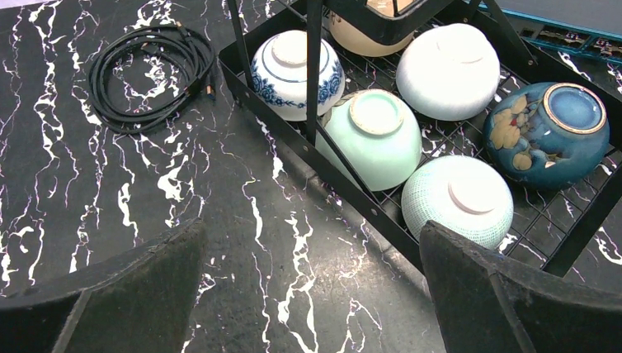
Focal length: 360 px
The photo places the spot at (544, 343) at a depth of 7 centimeters.
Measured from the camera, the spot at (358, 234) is 39 centimeters away.
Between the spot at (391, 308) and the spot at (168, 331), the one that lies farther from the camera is the spot at (391, 308).
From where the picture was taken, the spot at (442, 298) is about 12 centimeters away.
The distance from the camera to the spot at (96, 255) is 38 centimeters.
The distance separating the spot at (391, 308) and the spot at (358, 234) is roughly 8 centimeters.
